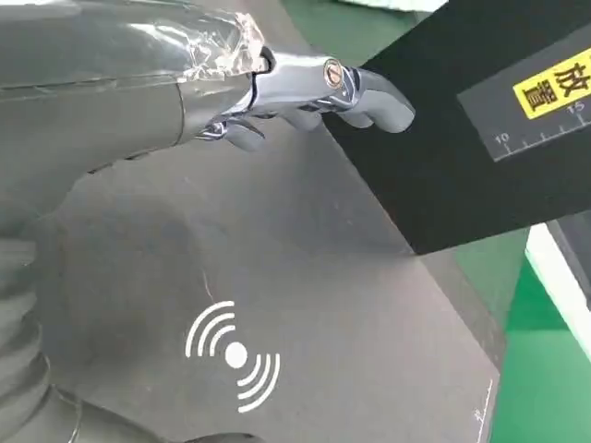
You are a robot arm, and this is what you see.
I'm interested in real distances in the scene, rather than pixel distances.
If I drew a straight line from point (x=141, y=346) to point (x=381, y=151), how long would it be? 19.6 centimetres
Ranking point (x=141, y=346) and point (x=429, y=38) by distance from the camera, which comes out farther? point (x=429, y=38)
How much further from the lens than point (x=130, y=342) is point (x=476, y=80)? 5.3 centimetres
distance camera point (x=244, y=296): 20.6 centimetres
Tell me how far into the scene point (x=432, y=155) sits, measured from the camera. 25.7 centimetres
